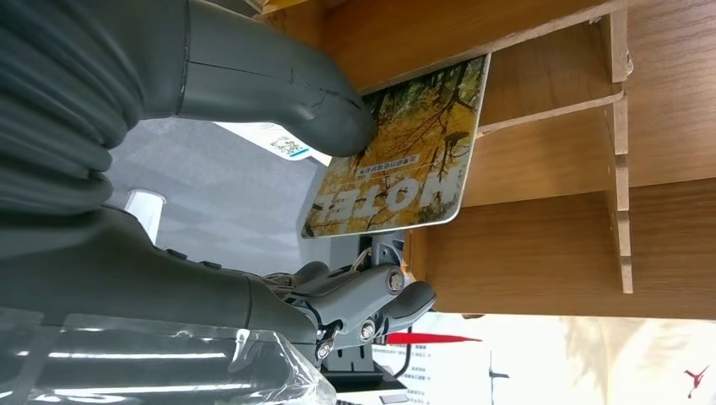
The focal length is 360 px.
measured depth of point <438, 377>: 4.78 metres.
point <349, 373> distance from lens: 1.03 metres.
